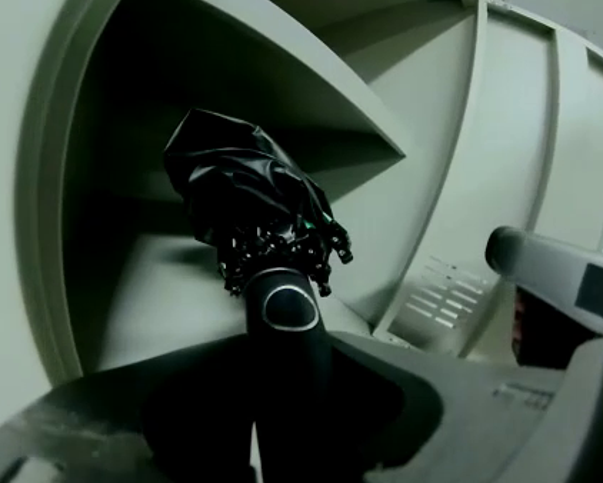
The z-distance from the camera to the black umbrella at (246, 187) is ninety-six millimetres.
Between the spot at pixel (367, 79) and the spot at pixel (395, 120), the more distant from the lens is the spot at pixel (367, 79).
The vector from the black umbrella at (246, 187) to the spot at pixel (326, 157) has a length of two hundred twenty-nine millimetres.
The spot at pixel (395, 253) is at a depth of two hundred twenty millimetres.
